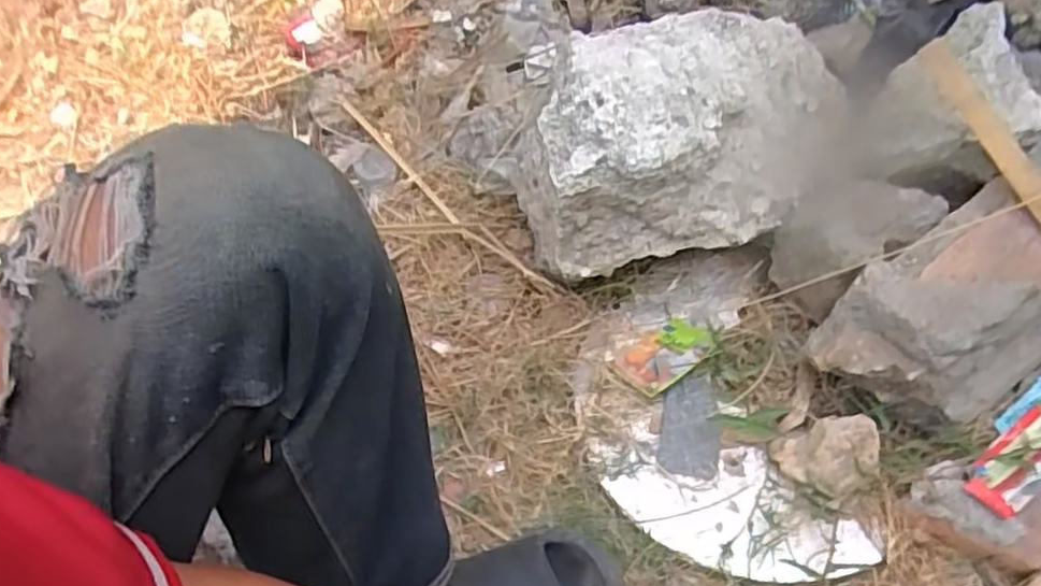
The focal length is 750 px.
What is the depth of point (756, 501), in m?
0.731
